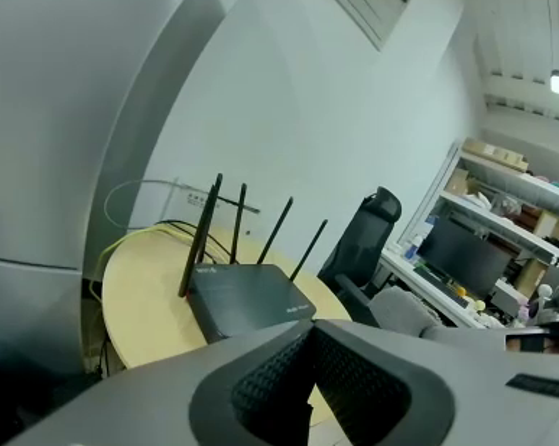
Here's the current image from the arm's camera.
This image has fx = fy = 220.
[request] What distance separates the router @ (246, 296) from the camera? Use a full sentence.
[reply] The router @ (246, 296) appears at a camera distance of 41.4 centimeters.
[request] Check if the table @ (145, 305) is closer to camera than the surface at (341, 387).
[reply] No.
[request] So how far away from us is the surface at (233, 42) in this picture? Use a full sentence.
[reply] The z-distance from the camera to the surface at (233, 42) is 50.6 centimeters.
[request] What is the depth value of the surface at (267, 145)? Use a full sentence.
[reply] From where the picture was taken, the surface at (267, 145) is about 71.5 centimeters away.
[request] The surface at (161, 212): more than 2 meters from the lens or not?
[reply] No.
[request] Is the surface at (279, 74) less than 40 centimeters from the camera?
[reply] No.
